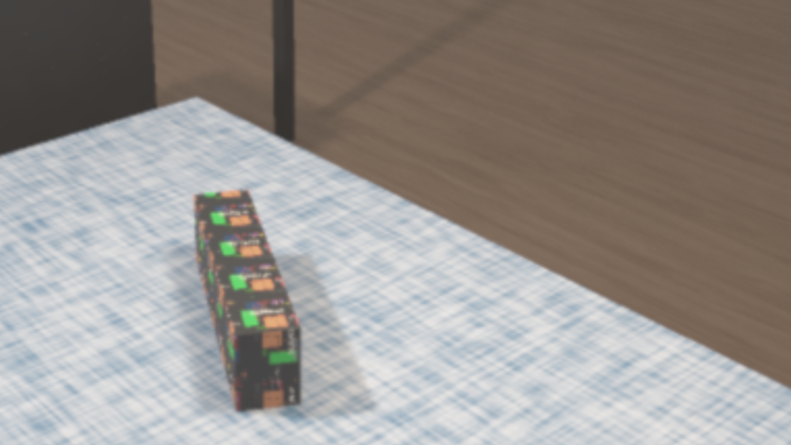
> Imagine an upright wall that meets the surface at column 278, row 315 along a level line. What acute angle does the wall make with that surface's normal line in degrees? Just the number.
0
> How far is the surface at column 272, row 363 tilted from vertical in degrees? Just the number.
0
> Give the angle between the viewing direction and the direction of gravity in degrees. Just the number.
62
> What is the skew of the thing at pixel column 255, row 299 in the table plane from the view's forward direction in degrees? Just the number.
16
